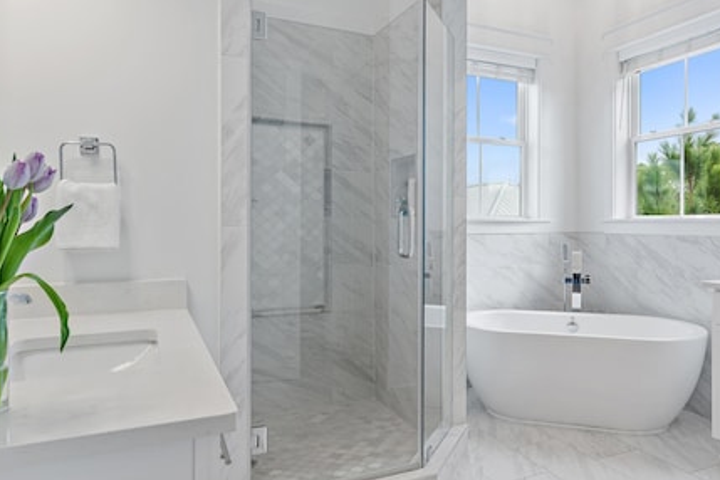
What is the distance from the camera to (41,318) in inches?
68.7

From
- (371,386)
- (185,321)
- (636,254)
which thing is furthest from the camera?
(636,254)

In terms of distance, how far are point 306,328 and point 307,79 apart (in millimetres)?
1184

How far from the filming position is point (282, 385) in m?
2.54

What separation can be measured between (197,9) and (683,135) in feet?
9.89

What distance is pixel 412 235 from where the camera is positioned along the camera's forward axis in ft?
8.43

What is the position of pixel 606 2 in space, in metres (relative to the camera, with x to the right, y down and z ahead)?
(1.78, -1.71, 3.73)

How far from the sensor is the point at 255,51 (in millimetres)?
2254

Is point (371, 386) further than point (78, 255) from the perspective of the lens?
Yes

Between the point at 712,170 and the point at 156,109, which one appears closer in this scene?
the point at 156,109

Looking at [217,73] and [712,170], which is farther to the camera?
[712,170]

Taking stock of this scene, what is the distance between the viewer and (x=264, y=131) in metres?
2.40

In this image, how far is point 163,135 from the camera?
1.91 meters

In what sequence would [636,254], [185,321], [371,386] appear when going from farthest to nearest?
[636,254]
[371,386]
[185,321]

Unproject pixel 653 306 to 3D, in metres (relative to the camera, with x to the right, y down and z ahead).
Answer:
(1.92, 0.43, 3.39)

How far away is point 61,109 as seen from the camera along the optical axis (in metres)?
1.82

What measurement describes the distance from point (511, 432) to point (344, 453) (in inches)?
41.9

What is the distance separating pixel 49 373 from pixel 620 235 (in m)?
3.43

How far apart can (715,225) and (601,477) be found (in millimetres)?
1664

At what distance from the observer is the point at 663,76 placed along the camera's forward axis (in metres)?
3.47

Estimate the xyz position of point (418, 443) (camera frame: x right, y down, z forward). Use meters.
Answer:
(0.26, 0.88, 2.35)

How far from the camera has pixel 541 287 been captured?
3.89 m

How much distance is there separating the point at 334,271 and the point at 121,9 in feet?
4.64
